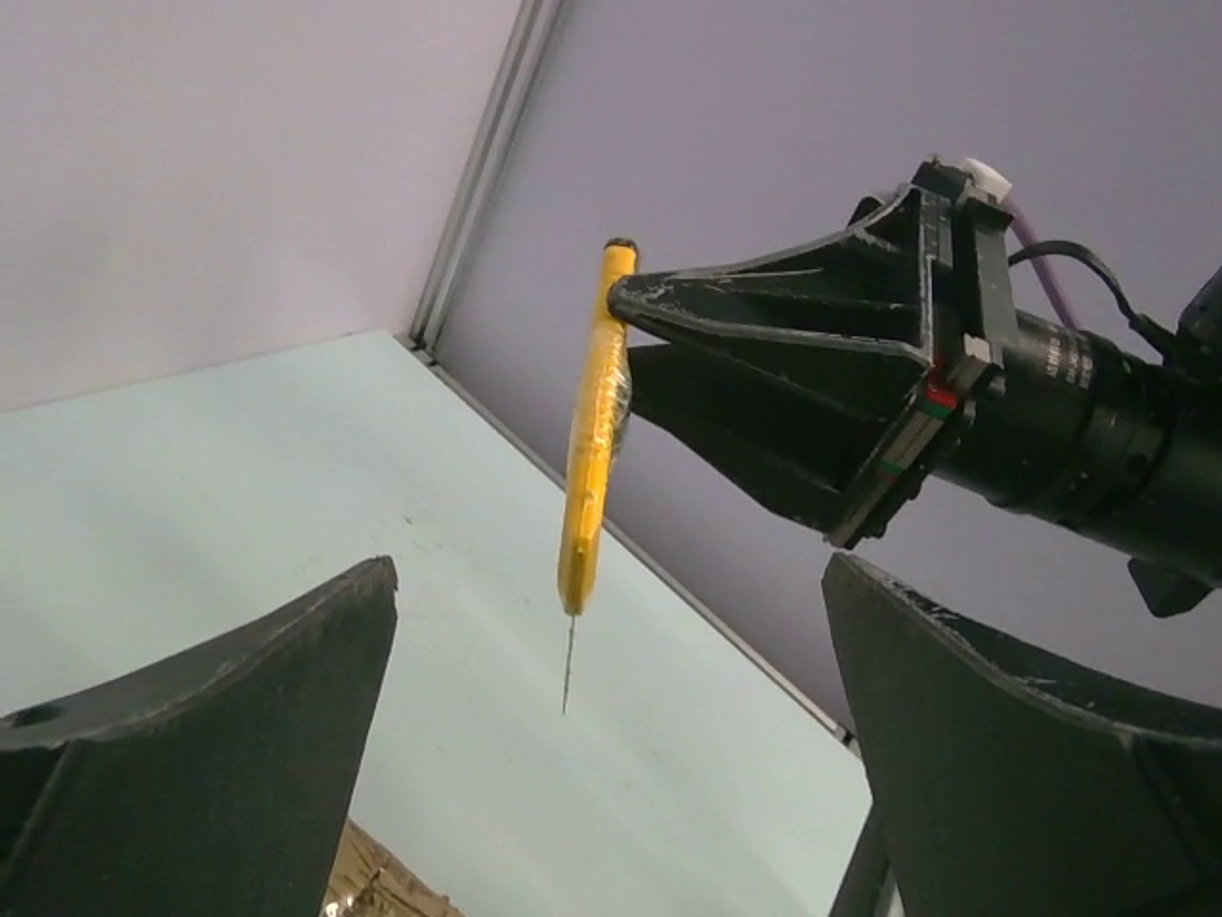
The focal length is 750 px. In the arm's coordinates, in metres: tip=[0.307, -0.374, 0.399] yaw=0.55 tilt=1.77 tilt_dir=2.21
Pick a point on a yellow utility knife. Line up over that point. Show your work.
Yellow utility knife: pixel (594, 449)
Going straight down, the gripper lands at: (605, 557)
Error right in the picture ≈ -0.006 m
Error up in the picture ≈ 0.023 m
Picture right, in the arm's axes = (cos(yaw), sin(yaw)) = (cos(0.55), sin(0.55)) = (0.853, 0.523)
Picture up, in the arm's axes = (-sin(yaw), cos(yaw)) = (-0.523, 0.853)
Move = error right × picture right + error up × picture up = -0.006 × (0.853, 0.523) + 0.023 × (-0.523, 0.853) = (-0.017, 0.016) m
New position = tip + move = (0.307, -0.374) + (-0.017, 0.016) = (0.290, -0.358) m
Length of the move = √((-0.017)² + 0.016²) = 0.023 m
Lined up before the move (within 0.02 m)? 0.023 ≥ 0.02, so no
